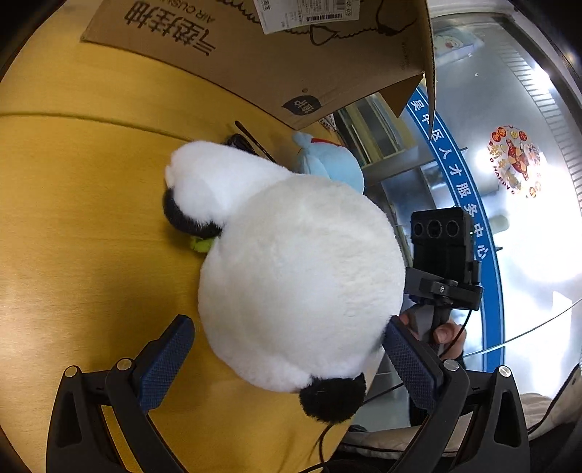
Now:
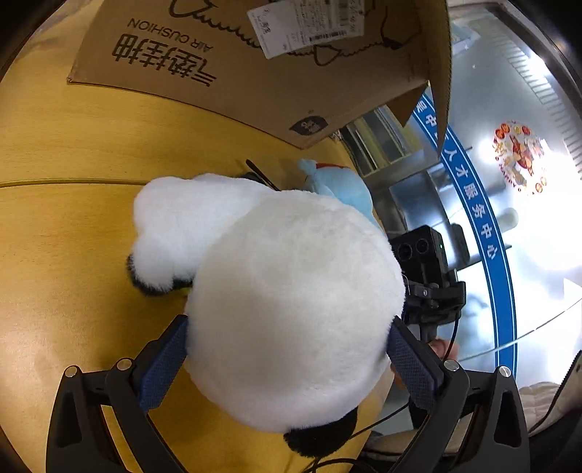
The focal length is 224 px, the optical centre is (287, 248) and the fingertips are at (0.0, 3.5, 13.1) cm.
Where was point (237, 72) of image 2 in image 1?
[236, 44]
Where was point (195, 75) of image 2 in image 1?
[197, 44]
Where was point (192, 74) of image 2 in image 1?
[194, 42]
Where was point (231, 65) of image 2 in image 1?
[230, 37]
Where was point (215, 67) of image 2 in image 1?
[215, 37]
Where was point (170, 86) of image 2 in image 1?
[172, 52]
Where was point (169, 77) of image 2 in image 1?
[173, 43]
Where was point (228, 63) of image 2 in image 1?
[228, 35]
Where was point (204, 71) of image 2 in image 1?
[205, 40]
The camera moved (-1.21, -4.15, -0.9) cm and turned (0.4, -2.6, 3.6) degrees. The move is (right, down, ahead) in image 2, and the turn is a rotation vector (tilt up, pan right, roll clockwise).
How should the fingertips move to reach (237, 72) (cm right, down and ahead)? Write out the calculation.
In image 1: (236, 44)
Lens distortion: too large to triangulate
Depth by eye ≈ 20.6 cm
Right of the camera ≈ -6.1 cm
Down from the camera ≈ -21.6 cm
From the fingertips = (right, down, depth) - fingertips = (-6.1, -21.6, 20.6) - (0.0, 3.5, 13.1) = (-6.1, -25.1, 7.5) cm
Would closing now pinch that exact spot? no
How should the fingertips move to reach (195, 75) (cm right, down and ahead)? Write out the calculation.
In image 1: (197, 44)
Lens distortion: too large to triangulate
Depth by eye ≈ 18.5 cm
Right of the camera ≈ -10.6 cm
Down from the camera ≈ -20.0 cm
From the fingertips = (right, down, depth) - fingertips = (-10.6, -20.0, 18.5) - (0.0, 3.5, 13.1) = (-10.6, -23.5, 5.4) cm
Would closing now pinch that exact spot? no
